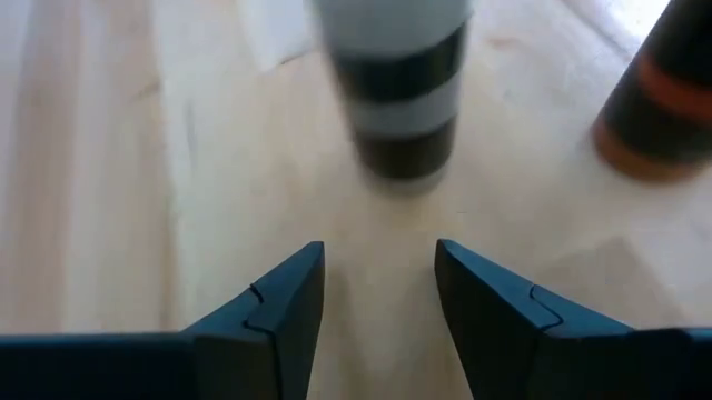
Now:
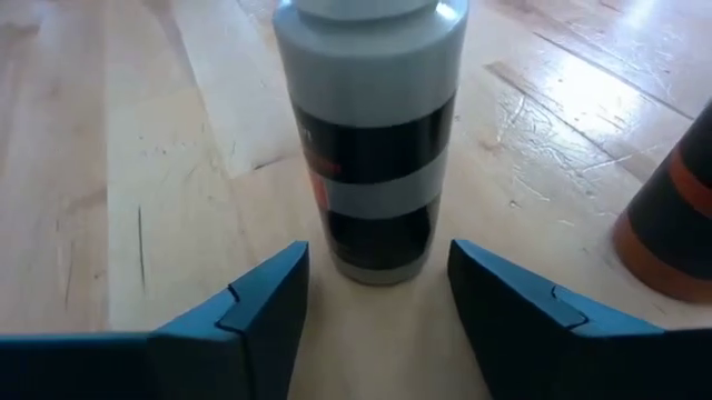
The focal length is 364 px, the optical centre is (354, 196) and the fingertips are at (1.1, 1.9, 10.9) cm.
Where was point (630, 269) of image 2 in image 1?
[604, 157]
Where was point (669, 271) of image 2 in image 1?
[637, 161]
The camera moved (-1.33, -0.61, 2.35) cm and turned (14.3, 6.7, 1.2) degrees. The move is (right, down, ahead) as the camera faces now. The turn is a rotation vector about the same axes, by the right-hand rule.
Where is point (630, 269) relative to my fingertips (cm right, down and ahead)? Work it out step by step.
Same point in image 1: (604, 157)
Lens distortion: small
Without the rotation = (604, 157) rotated by (-14.3, -6.7, -1.2) degrees = (546, 244)
Shift in x = 546 - 630 = -84 px
Pixels from centre = 546 - 354 = 192 px
Depth = (focal length * move right - pixels from centre * move ahead) / shift = (364 * (-1.33) - 192 * 2.35) / (-84) = (-484.12 - 451.2) / (-84) = -935.32 / (-84) = 11.1 cm
Right of the camera ≈ 8.6 cm
Down from the camera ≈ 2.3 cm
From the fingertips = (right, down, depth) - fingertips = (8.6, 2.3, 11.1) - (1.1, 1.9, 10.9) = (7.5, 0.4, 0.2) cm
Between the fingers? no
